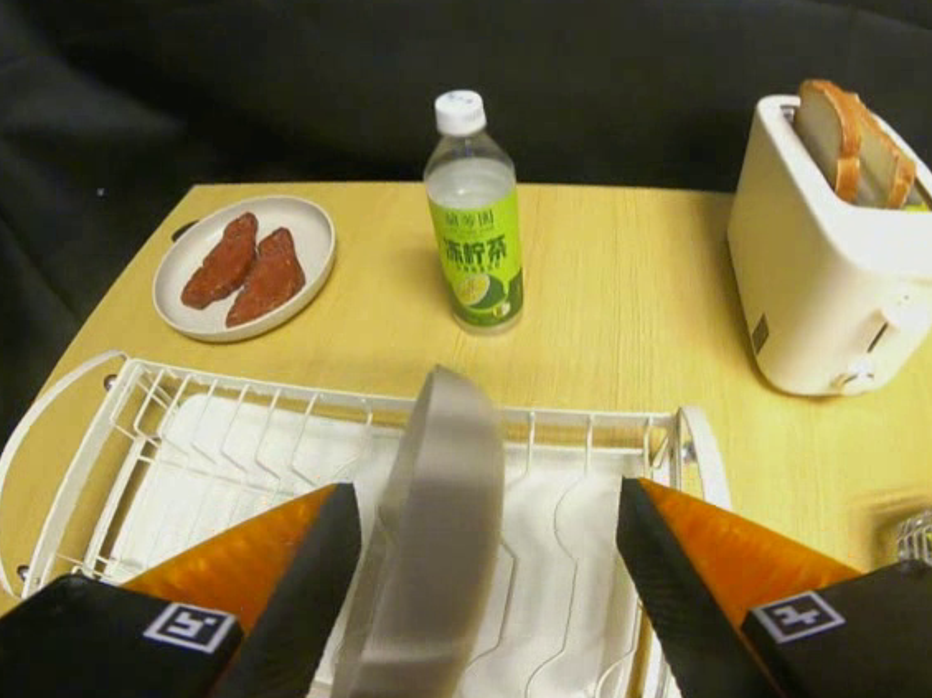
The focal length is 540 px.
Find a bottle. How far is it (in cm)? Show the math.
Pixel: (474, 213)
Edge pixels: (432, 218), (517, 200)
Apparent size = sqrt((517 - 432)^2 + (218 - 200)^2) = 87 px
Real size ≈ 5.6 cm
Distance = focal length * real size / apparent size = 540 * 5.6 / 87 = 34.8 cm
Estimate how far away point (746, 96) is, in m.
0.519
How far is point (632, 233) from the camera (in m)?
0.508
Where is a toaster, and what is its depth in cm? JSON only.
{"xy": [845, 264], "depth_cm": 25.7}
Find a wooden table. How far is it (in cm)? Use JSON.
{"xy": [644, 320], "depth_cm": 42.8}
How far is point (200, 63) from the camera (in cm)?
51.6
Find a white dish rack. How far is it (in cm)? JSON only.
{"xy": [116, 452], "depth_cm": 35.0}
